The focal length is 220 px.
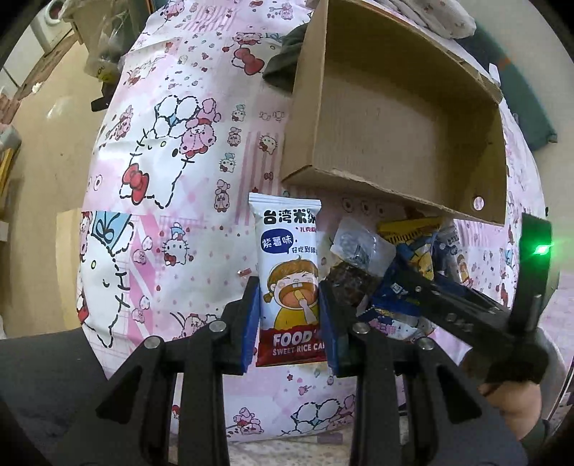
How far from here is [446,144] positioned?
0.263 meters

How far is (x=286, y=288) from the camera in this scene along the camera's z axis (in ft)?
0.371

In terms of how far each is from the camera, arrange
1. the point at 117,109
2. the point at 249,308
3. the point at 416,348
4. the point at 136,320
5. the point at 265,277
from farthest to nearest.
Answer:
the point at 117,109, the point at 136,320, the point at 265,277, the point at 249,308, the point at 416,348

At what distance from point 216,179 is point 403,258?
0.659 feet

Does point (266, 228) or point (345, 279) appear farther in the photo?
point (345, 279)

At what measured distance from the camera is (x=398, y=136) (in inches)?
9.55

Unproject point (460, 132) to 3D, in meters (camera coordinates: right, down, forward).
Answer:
(0.279, -0.158, 0.250)

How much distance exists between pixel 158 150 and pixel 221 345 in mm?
204

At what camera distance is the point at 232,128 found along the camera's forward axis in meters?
0.213

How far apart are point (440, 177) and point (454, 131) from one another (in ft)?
0.332

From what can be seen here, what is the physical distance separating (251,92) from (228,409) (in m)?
0.347

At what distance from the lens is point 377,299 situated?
0.206m

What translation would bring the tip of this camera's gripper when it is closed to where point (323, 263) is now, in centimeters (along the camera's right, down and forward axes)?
(3.4, -0.2, 8.1)

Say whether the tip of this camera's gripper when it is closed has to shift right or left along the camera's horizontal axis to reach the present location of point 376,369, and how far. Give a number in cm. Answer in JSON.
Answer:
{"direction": "right", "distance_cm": 2.8}

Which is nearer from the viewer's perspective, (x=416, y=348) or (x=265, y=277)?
(x=416, y=348)

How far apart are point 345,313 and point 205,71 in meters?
0.302

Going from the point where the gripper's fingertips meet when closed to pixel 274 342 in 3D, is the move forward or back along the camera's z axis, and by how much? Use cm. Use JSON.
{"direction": "back", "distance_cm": 2.3}

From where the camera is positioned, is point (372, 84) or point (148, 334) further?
point (372, 84)

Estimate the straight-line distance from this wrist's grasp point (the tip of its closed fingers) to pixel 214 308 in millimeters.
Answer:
89

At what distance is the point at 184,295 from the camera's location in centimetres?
17.5

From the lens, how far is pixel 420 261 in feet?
0.623

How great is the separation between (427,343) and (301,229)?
0.291ft

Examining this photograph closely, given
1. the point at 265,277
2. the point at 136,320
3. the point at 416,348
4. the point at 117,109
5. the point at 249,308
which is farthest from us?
the point at 117,109

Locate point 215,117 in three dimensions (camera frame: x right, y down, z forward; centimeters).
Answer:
(-8.0, -12.3, 21.0)

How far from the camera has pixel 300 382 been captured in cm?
17.7

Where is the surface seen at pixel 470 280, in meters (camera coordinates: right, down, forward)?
(0.265, 0.074, 0.235)

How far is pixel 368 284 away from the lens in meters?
0.202
